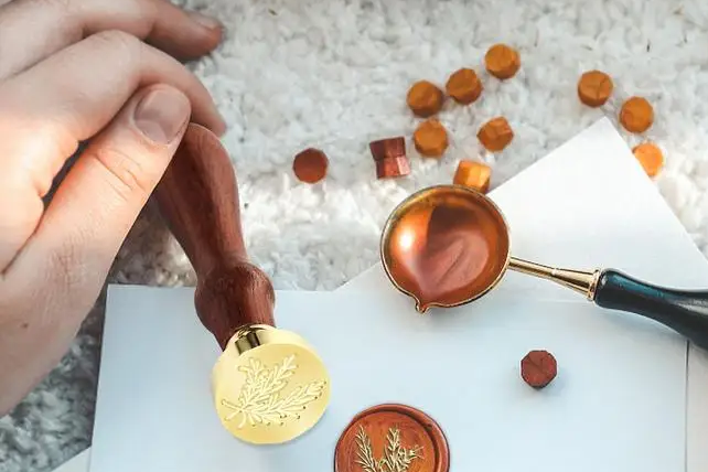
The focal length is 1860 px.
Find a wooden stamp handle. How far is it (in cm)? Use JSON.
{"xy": [213, 236], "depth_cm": 42.3}
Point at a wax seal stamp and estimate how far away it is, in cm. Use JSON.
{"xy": [239, 302], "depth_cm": 41.1}
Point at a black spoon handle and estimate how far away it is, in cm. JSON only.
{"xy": [672, 310], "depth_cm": 42.0}
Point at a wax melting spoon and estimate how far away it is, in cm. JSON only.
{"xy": [480, 258], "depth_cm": 43.4}
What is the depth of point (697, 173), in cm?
44.9
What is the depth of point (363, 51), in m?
0.461
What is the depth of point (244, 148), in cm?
45.8
